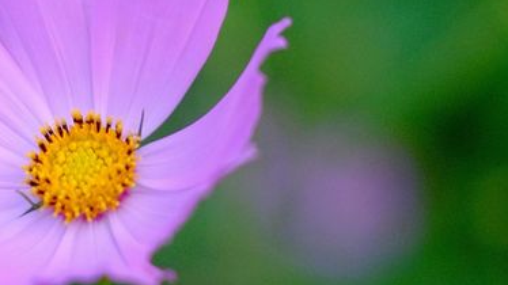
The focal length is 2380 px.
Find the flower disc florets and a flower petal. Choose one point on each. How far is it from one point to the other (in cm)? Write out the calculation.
Flower disc florets: pixel (83, 166), depth ≈ 32.3 cm
Flower petal: pixel (194, 159), depth ≈ 30.3 cm
Gap in the image plane ≈ 1.4 cm
Depth gap = 32.3 - 30.3 = 2.0 cm
Distance = sqrt(gap in the image plane^2 + depth gap^2) = sqrt(1.4^2 + 2.0^2) = 2.4 cm
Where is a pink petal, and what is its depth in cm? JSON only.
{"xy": [154, 18], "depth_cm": 31.5}
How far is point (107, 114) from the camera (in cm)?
32.8
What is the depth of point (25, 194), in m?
0.328
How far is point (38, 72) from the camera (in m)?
0.327
